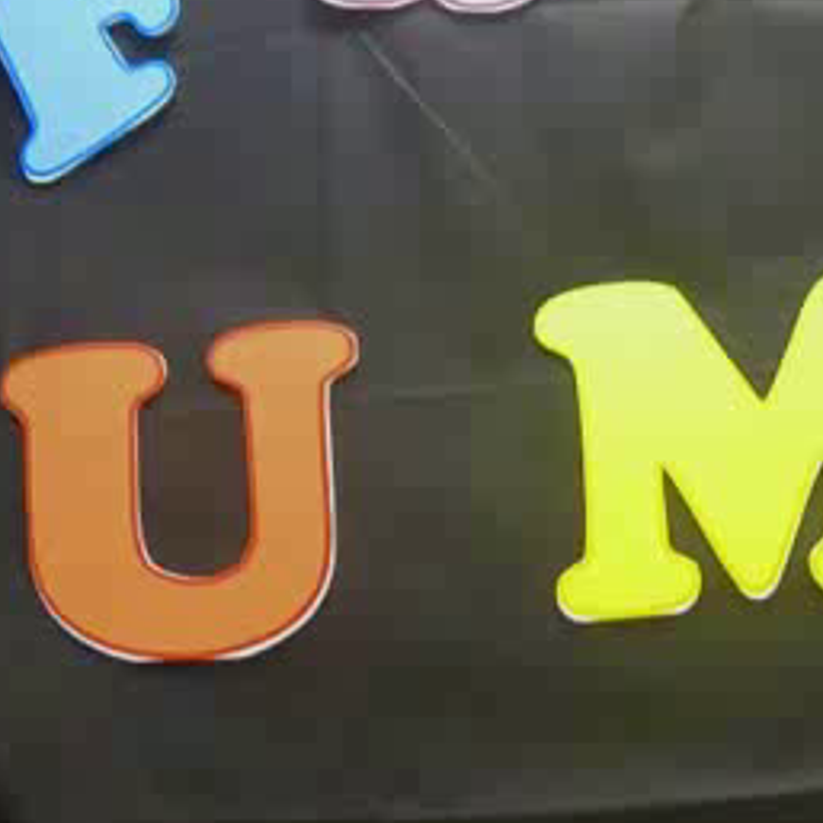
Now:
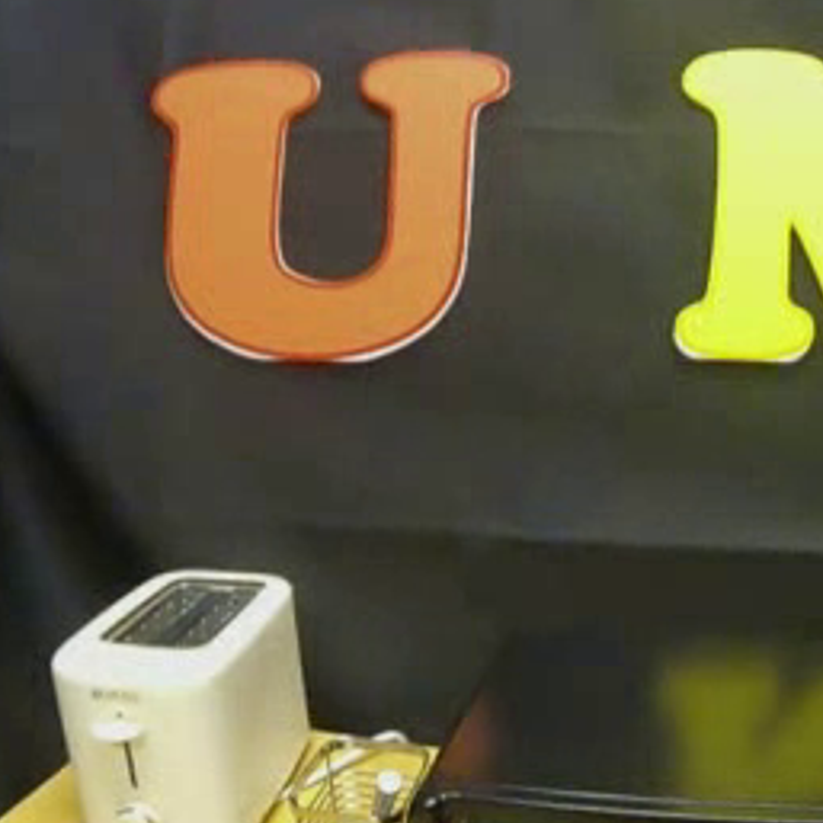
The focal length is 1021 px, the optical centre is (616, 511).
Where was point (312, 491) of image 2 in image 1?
[207, 790]
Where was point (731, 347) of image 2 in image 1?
[618, 605]
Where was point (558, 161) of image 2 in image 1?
[416, 429]
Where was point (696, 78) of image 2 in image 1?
[547, 323]
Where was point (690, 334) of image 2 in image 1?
[573, 596]
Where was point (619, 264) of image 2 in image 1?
[492, 530]
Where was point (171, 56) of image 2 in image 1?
[15, 340]
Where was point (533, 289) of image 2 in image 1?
[407, 567]
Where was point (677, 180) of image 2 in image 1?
[540, 436]
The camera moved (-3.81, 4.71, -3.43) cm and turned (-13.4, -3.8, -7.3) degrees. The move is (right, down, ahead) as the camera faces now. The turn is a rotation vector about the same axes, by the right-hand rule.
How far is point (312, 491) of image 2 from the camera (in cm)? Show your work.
Same point in image 1: (207, 790)
Lens distortion: too large to triangulate
Depth ~ 81.5 cm
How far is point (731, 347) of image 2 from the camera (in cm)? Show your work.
Same point in image 1: (618, 605)
Lens distortion: too large to triangulate
Depth ~ 78.6 cm
